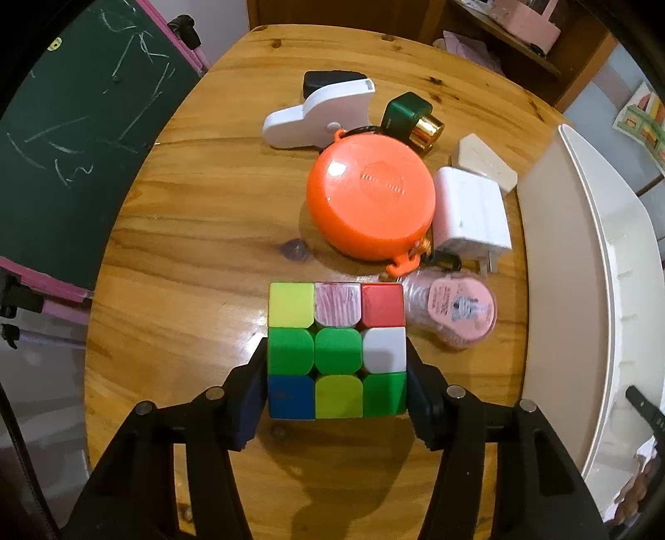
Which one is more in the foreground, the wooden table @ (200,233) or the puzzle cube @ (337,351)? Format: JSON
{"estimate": "puzzle cube"}
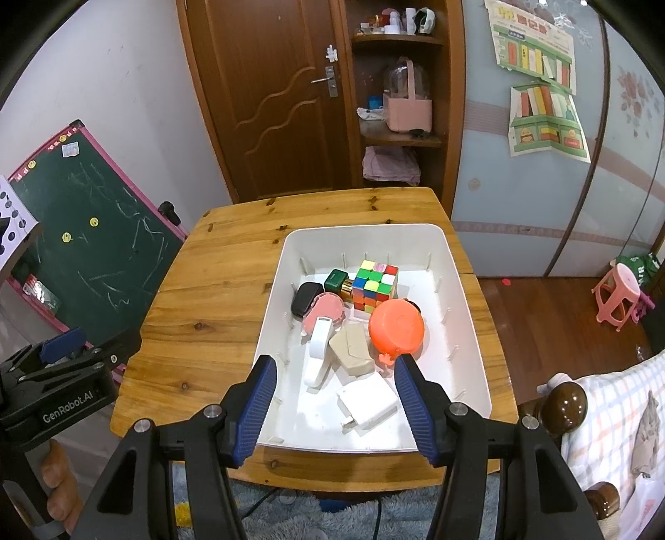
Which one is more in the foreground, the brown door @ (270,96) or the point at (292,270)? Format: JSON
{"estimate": "point at (292,270)"}
